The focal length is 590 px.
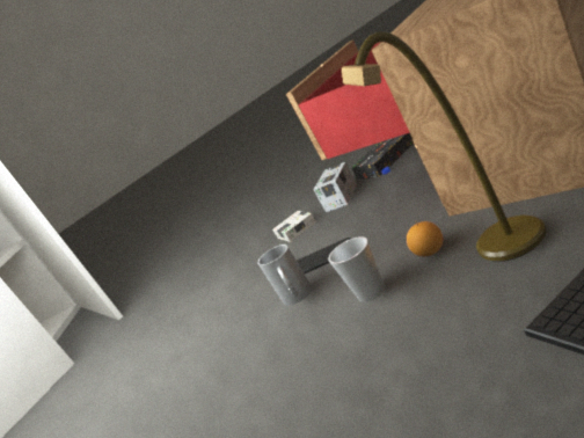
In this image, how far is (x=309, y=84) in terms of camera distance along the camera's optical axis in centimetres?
122.9

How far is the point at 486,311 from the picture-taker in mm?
821

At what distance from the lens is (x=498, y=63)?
92.7cm

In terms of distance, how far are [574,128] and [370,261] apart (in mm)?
397

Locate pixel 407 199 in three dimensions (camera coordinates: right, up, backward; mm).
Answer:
(259, 43, -1304)

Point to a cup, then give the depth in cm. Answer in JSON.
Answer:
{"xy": [358, 268], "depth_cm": 97.9}

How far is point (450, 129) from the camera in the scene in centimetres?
103.1

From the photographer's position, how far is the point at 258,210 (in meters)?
1.807

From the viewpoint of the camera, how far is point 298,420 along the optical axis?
832 mm

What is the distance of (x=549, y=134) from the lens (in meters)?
0.950

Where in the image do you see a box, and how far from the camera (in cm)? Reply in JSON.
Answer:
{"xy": [381, 157], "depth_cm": 153.0}

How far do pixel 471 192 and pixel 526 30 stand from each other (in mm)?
312

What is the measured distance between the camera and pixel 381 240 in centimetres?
119.3

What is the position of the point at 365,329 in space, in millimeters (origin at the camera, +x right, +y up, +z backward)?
(119, -179, -942)
